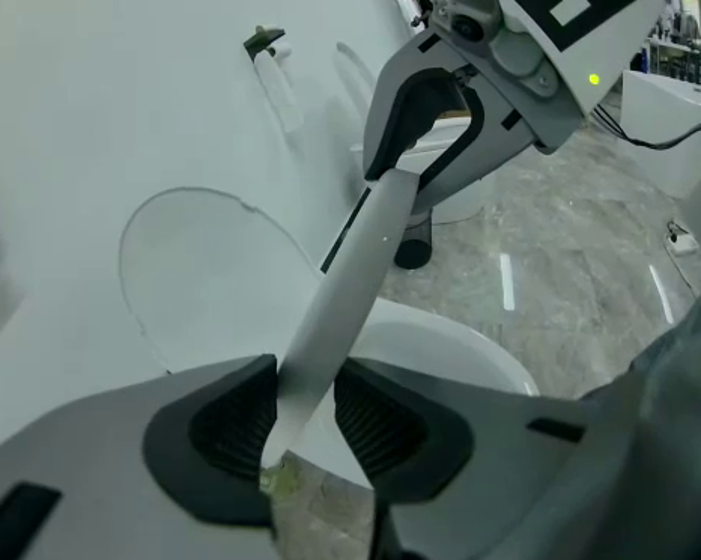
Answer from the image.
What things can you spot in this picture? I can see two grippers, a long pale object, a white rounded fixture, a brush-like item with a dark green end, a dark cylinder, some cables and a marbled floor.
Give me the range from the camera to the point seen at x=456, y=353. 17.9 inches.
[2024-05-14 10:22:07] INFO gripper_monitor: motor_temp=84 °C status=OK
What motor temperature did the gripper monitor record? The gripper monitor recorded a motor temperature of 84 °C.
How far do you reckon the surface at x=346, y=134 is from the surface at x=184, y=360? 54.1 inches.
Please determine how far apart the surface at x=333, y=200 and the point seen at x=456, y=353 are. 37.4 inches.
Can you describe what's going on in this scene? Two robot grippers hold a long pale object between them, one from above and one from the near edge of the view. Behind them are white, rounded bathroom-like fixtures and a pale wall. A glossy grey floor stretches off to the right, with some cluttered items in the far corner.
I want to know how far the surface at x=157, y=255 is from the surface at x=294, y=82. 39.4 inches.
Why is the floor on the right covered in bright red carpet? It isn't carpeted in red; the floor is shiny grey tile with a marbled look.
